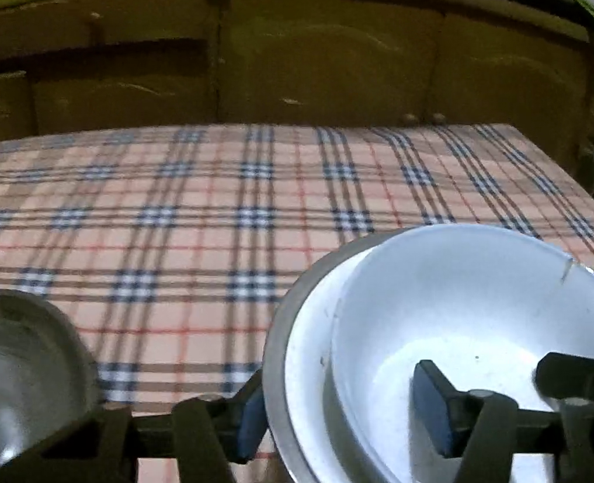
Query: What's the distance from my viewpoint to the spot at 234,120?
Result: 78.3 cm
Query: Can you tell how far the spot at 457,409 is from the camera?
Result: 10.2 cm
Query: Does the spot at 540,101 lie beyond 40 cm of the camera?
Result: yes
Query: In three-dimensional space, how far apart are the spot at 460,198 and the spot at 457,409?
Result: 45.1 cm
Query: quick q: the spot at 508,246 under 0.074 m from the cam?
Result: no
